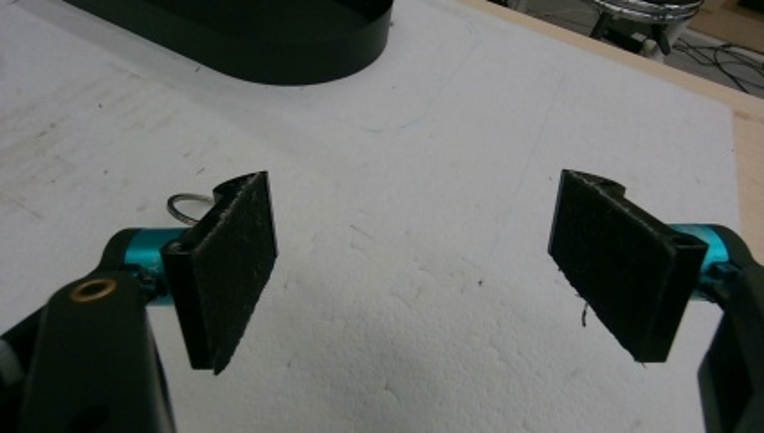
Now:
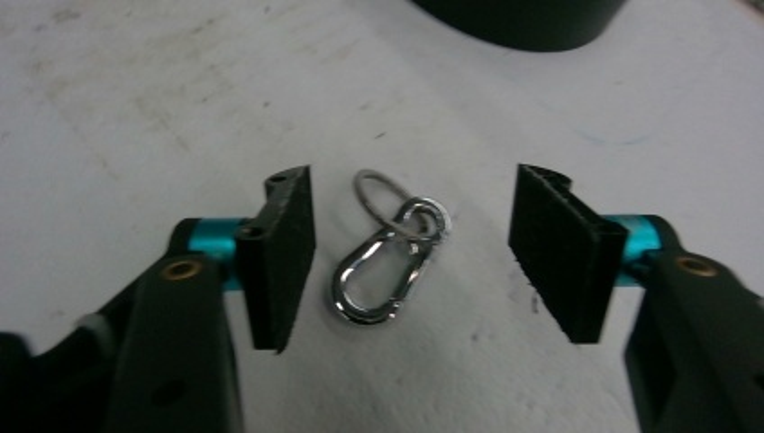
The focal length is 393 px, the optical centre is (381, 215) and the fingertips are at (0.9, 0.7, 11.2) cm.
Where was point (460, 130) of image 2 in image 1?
[265, 151]
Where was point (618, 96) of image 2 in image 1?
[395, 97]
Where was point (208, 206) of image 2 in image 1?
[63, 253]
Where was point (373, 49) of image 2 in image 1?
[191, 113]
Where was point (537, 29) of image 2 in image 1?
[324, 66]
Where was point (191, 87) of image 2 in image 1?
[41, 175]
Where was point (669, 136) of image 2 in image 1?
[437, 114]
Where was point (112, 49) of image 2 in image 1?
out of view
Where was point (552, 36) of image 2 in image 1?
[337, 68]
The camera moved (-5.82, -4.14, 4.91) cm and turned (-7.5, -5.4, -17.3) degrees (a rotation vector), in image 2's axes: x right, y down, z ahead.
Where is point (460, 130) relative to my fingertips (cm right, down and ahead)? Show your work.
Match in image 1: (265, 151)
Lens distortion: small
With the camera's turn undone = (265, 151) rotated by (7.5, 5.4, 17.3) degrees = (333, 72)
Parallax in x = 333 - 460 = -127 px
Pixels from centre = 333 - 381 = -48 px
Depth = (focal length * move right - pixels from centre * move ahead) / parallax = (393 * (-5.82) - (-48) * 4.91) / (-127) = (-2287.26 - (-235.68)) / (-127) = -2051.58 / (-127) = 16.2 cm
Right of the camera = (x - centre x) * depth / focal length = (460 - 381) * 16.2 / 393 = 3.3 cm
Down from the camera = (y - centre y) * depth / focal length = (130 - 215) * 16.2 / 393 = -3.5 cm
From the fingertips = (right, down, depth) - fingertips = (3.3, -3.5, 16.2) - (0.9, 0.7, 11.2) = (2.4, -4.2, 5.0) cm
If I closed now, would that point be between the fingertips? no
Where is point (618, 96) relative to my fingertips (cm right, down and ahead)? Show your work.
Match in image 1: (395, 97)
Lens distortion: small
With the camera's turn undone = (395, 97) rotated by (7.5, 5.4, 17.3) degrees = (478, 53)
Parallax in x = 478 - 618 = -140 px
Pixels from centre = 478 - 381 = 97 px
Depth = (focal length * move right - pixels from centre * move ahead) / parallax = (393 * (-5.82) - 97 * 4.91) / (-140) = (-2287.26 - 476.27) / (-140) = -2763.53 / (-140) = 19.7 cm
Right of the camera ~ 12.0 cm
Down from the camera ~ -6.1 cm
From the fingertips = (right, down, depth) - fingertips = (12.0, -6.1, 19.7) - (0.9, 0.7, 11.2) = (11.1, -6.8, 8.5) cm
If I closed now, would that point be between the fingertips? no
